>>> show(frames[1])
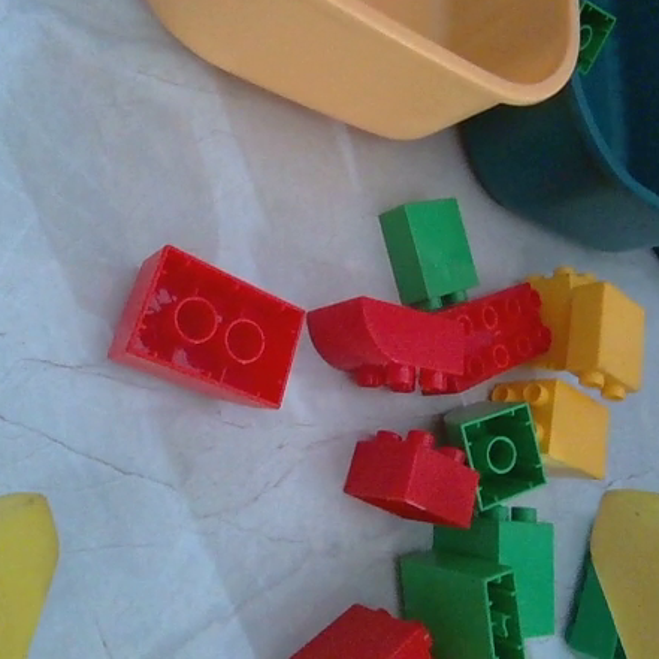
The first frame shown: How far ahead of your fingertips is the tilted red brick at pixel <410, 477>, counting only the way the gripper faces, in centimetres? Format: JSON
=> {"value_cm": 7}
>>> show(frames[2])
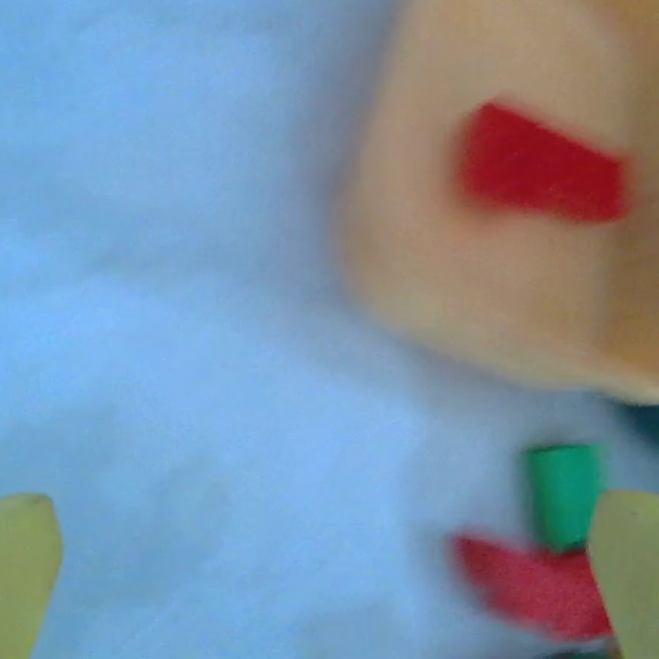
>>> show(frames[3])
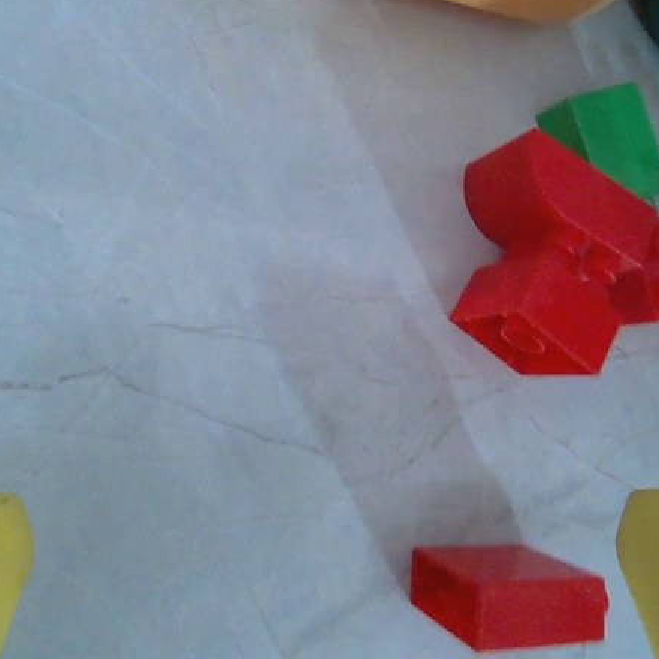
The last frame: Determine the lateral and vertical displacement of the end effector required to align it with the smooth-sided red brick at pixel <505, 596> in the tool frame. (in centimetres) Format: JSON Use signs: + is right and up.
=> {"right_cm": 4, "up_cm": -5}
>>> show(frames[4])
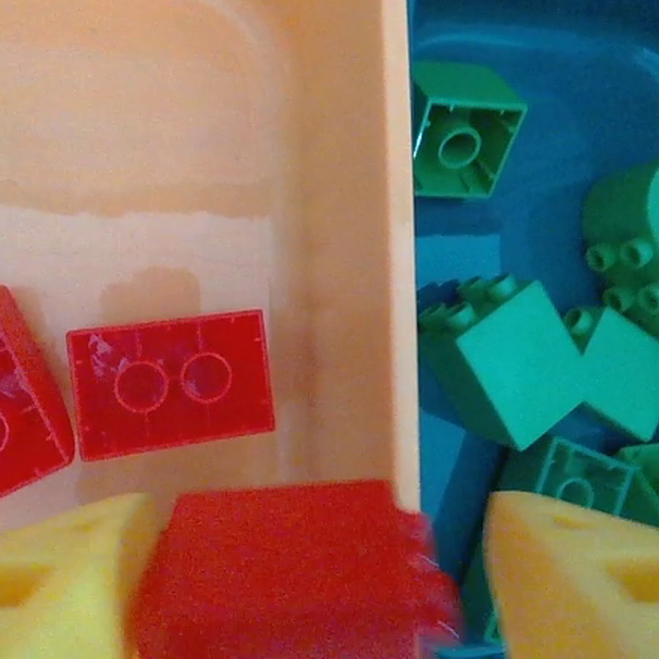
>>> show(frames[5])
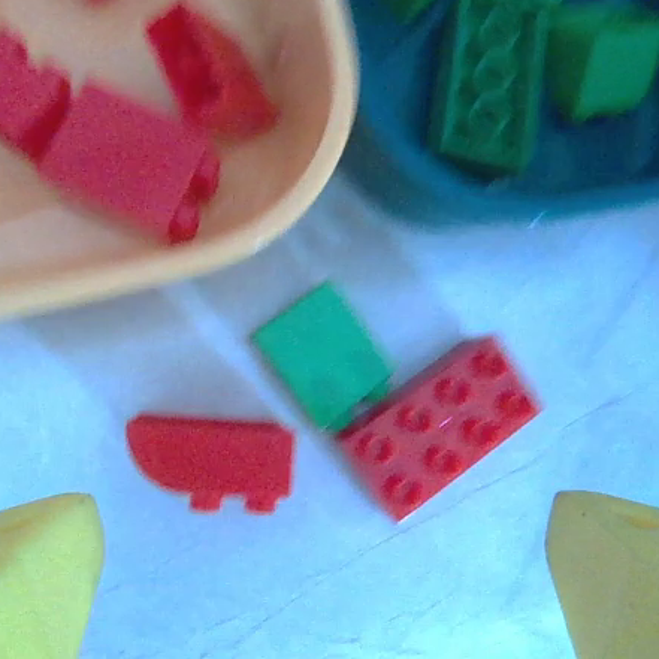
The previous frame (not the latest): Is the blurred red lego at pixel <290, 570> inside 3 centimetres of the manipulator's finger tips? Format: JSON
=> {"value": true}
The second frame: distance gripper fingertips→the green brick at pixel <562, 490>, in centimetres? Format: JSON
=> {"value_cm": 19}
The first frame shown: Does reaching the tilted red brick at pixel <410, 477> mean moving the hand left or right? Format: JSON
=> {"value": "right"}
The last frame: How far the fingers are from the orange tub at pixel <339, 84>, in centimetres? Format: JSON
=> {"value_cm": 10}
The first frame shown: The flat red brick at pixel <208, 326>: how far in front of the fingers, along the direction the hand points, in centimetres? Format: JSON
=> {"value_cm": 8}
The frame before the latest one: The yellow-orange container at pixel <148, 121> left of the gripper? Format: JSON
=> {"value": true}
